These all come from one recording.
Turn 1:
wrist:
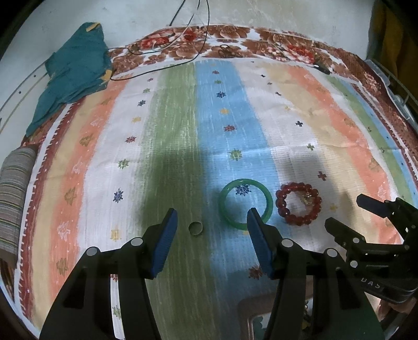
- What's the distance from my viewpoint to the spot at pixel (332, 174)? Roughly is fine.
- 225 mm
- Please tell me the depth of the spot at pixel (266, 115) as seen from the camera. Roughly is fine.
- 296 mm
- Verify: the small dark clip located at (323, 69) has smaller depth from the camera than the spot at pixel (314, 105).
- Nope
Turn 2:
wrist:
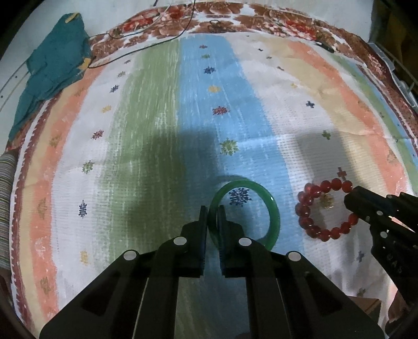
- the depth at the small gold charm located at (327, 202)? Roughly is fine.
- 147 mm
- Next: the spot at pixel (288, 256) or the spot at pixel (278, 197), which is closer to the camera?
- The spot at pixel (288, 256)
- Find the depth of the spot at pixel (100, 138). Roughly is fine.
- 193 mm
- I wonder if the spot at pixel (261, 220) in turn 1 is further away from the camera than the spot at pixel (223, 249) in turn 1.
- Nope
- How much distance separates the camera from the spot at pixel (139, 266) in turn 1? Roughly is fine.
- 61 mm
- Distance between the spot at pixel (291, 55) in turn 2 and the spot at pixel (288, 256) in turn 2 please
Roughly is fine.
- 438 mm
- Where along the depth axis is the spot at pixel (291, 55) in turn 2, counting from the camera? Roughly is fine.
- 290 mm
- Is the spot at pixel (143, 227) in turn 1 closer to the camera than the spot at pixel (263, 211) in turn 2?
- Nope
